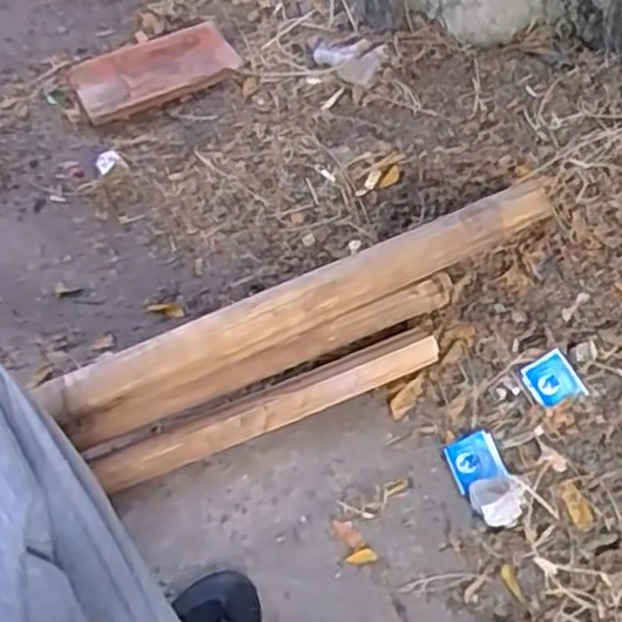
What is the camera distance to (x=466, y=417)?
3.216ft

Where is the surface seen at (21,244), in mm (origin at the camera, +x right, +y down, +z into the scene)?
(-438, -105, 1288)

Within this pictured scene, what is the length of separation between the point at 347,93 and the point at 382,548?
29.19 inches

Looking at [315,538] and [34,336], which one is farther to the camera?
[34,336]

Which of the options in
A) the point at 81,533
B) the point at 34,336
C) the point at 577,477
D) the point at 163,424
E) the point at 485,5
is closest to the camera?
the point at 81,533

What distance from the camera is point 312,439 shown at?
997 millimetres

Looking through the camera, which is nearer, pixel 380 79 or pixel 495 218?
pixel 495 218

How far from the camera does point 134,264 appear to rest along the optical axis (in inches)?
48.12

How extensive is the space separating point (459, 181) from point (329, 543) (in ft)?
1.808

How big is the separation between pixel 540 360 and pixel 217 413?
0.391 metres

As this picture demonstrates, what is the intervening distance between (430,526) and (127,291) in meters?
0.553

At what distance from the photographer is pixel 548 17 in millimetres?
1316

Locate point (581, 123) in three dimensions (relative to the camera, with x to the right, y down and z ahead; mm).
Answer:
(403, -278, 1145)

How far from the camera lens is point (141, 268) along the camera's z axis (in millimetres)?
1215

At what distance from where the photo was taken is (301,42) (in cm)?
145.0

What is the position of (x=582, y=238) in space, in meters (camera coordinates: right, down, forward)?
(0.370, -0.097, 1.060)

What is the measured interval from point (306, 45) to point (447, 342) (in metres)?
0.689

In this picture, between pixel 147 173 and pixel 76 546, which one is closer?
pixel 76 546

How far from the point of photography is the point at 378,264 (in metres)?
0.979

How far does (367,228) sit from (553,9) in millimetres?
534

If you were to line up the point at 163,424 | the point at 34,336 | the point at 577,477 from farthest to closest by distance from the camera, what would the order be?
the point at 34,336, the point at 163,424, the point at 577,477

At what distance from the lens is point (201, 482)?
97.4 centimetres

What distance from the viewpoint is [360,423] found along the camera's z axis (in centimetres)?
100.3
